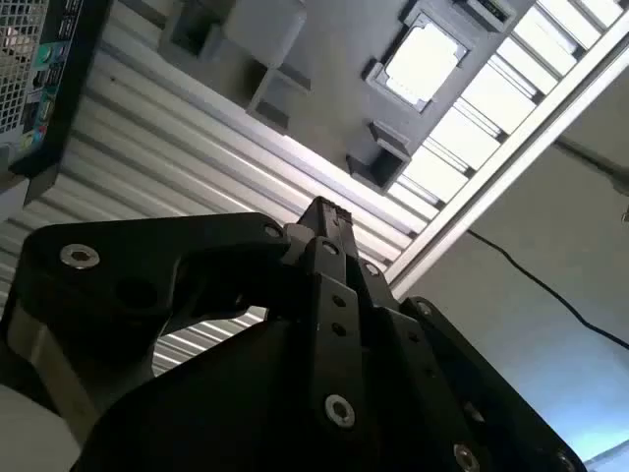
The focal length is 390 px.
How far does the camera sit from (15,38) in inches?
8.62

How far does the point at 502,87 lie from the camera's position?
1.034 ft

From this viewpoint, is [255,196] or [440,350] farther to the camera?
[255,196]

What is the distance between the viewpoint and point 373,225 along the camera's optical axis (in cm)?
38.2

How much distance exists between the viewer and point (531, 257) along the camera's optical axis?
1423 mm

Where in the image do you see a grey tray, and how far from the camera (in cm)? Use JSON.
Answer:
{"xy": [330, 44], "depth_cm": 29.0}

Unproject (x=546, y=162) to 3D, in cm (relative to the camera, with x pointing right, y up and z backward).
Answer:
(74.5, 23.2, -123.1)

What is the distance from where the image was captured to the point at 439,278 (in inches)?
58.44

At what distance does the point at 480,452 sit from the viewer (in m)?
0.067

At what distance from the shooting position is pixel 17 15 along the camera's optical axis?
21.1 centimetres

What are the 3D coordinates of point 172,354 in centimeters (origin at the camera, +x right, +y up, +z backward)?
(-17.1, -14.4, -46.8)

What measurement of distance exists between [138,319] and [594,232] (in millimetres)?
1657

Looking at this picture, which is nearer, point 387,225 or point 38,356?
point 38,356

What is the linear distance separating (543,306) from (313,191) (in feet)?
5.074

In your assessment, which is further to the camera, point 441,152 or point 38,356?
point 441,152

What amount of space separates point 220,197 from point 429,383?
1.024 feet

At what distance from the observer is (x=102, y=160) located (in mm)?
342

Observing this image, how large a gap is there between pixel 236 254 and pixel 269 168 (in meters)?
0.261
